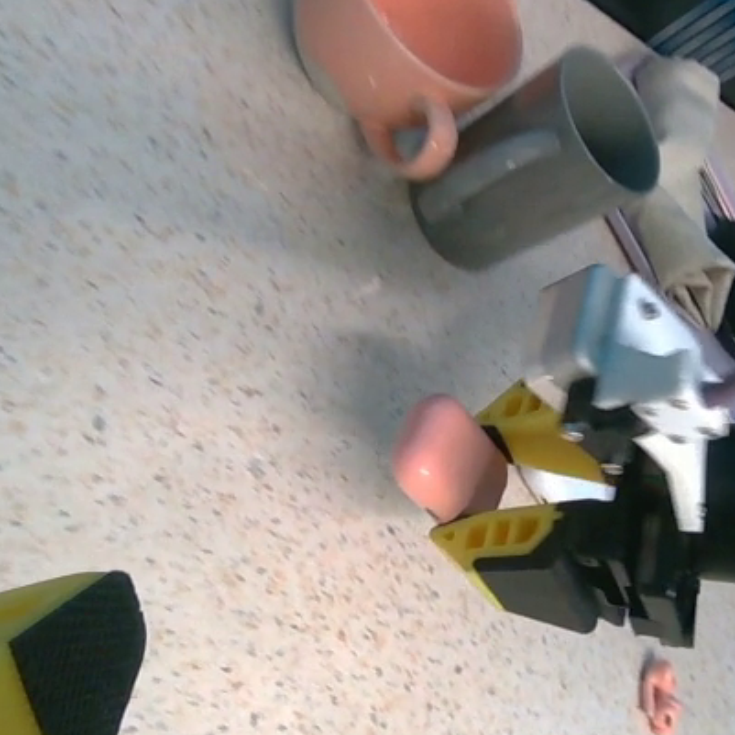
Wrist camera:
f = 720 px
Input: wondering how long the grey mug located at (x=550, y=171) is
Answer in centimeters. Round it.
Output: It's about 14 cm long.
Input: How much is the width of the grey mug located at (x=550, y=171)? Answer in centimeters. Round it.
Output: Roughly 7 cm.
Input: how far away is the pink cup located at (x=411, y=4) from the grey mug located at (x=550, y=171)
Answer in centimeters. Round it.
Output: Close to 14 cm.
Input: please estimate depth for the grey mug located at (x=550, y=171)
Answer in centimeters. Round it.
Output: That's 34 cm.
